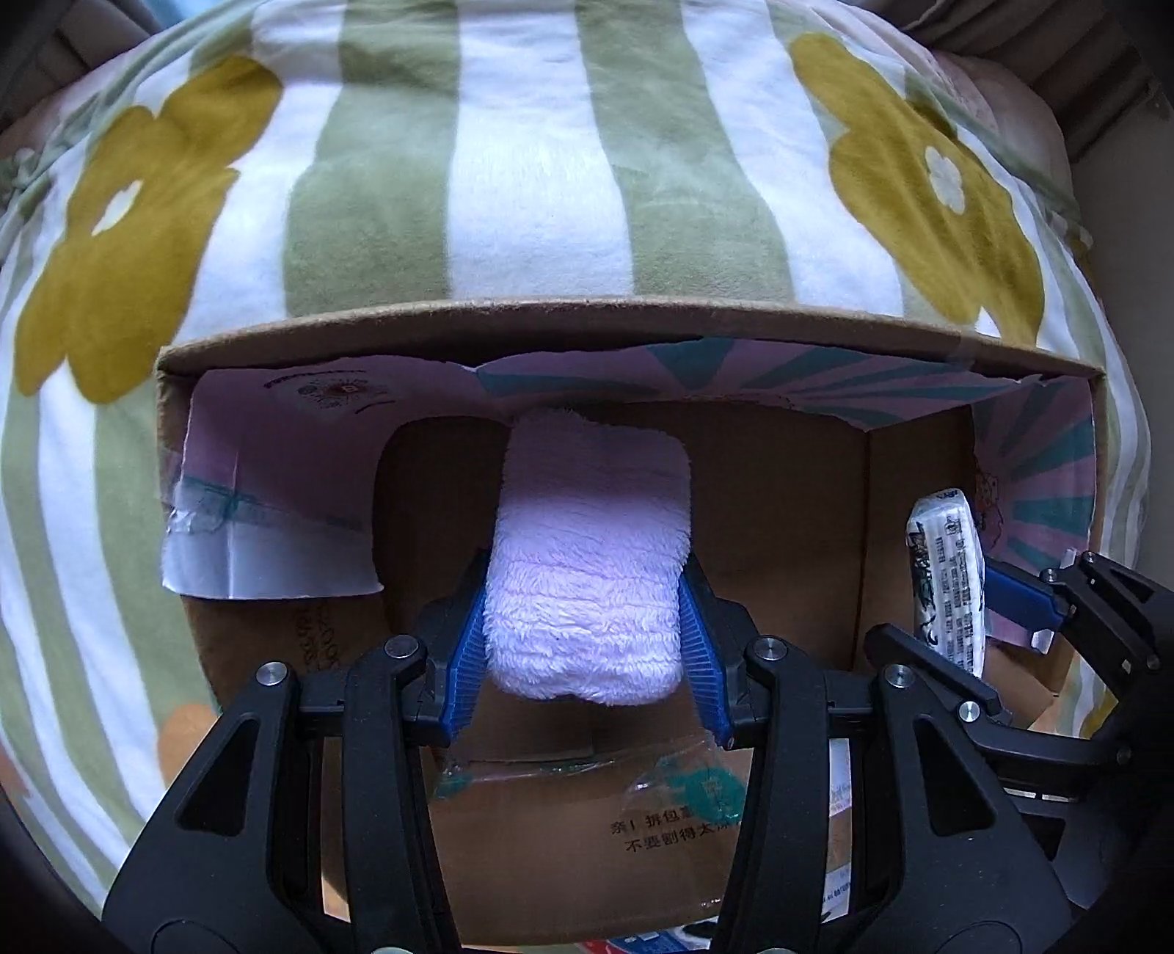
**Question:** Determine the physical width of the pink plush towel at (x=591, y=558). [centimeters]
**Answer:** 4.5 cm.

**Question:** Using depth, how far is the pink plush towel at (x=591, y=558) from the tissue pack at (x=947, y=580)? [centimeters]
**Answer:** 10.7 cm.

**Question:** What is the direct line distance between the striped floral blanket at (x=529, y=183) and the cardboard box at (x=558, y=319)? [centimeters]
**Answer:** 12.6 cm.

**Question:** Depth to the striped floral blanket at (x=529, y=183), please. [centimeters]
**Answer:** 15.8 cm.

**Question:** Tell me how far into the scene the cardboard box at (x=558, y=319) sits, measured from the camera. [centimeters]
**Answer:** 6.9 cm.

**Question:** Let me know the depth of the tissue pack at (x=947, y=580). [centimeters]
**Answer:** 9.9 cm.

